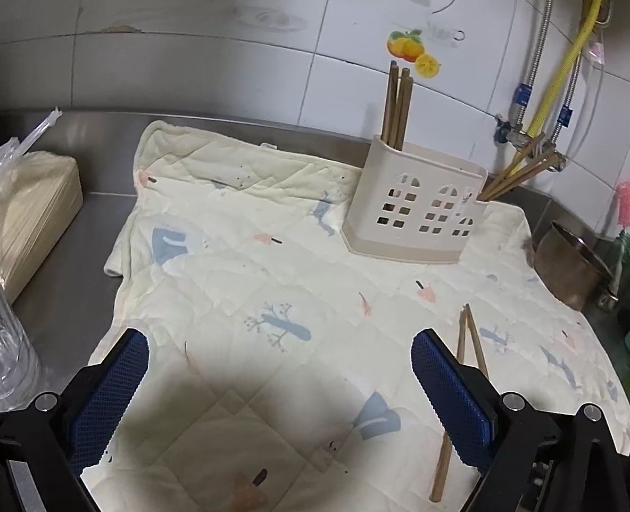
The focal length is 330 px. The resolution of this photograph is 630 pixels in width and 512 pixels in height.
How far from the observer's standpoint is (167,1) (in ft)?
0.934

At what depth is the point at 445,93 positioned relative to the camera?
456mm

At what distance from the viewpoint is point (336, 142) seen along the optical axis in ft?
1.446

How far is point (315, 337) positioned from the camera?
0.288 m

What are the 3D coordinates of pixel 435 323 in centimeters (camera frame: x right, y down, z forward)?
(13.6, 7.6, 34.6)

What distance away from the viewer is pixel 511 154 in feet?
1.841

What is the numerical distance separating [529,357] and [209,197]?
1.510 ft

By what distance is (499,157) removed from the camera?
56.0 cm

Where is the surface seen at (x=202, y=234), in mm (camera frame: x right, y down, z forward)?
(-125, -24, 352)

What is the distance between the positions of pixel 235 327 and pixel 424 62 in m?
0.451

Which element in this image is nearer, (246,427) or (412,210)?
(246,427)

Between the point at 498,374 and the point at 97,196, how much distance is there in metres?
0.554

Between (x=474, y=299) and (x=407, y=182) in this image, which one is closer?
(x=407, y=182)

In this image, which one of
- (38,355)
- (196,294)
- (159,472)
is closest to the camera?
(159,472)

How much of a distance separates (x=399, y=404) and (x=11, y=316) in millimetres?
311

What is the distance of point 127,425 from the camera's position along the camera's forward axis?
0.168 meters

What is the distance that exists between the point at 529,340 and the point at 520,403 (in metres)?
0.379

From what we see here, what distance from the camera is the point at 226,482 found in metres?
0.164

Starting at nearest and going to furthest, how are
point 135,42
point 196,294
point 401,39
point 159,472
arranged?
1. point 159,472
2. point 196,294
3. point 135,42
4. point 401,39

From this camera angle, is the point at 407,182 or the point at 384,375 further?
the point at 407,182

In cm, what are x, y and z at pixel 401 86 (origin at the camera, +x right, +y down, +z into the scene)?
(8.6, -15.9, 27.5)

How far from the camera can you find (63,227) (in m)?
0.299

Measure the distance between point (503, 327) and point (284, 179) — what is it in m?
0.352
